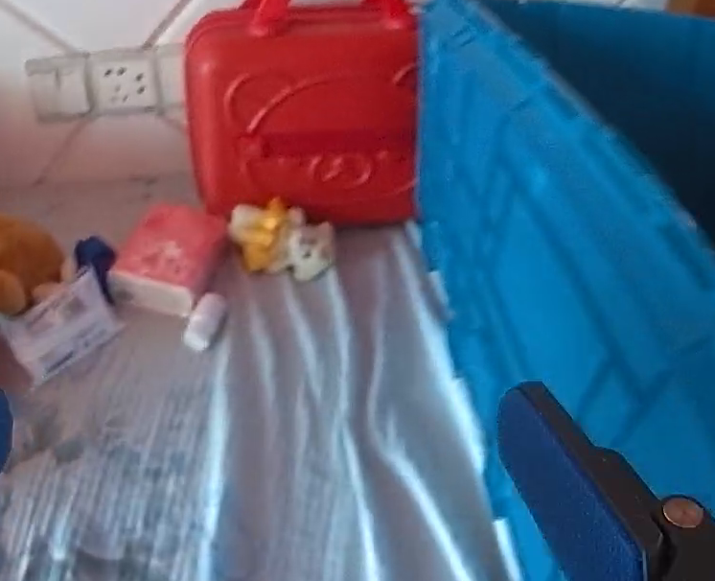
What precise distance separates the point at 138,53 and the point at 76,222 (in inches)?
8.24

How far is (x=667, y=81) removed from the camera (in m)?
0.55

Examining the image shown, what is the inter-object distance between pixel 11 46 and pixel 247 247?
1.188 ft

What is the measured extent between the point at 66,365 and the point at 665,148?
65.9cm

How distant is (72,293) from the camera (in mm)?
457

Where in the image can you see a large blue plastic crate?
[603, 247]

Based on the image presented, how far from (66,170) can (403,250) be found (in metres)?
0.42

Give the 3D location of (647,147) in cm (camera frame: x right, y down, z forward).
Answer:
(33.0, -14.6, 59.5)

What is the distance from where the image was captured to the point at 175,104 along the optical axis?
2.041ft

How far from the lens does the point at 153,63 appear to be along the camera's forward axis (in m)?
0.58

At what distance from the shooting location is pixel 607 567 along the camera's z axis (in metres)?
0.08

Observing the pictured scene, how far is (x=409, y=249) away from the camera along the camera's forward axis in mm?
613

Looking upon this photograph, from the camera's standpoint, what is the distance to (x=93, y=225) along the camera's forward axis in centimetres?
62.3

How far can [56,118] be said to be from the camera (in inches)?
24.09

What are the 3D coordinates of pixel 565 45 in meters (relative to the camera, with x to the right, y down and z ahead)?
(0.205, -0.223, 0.505)
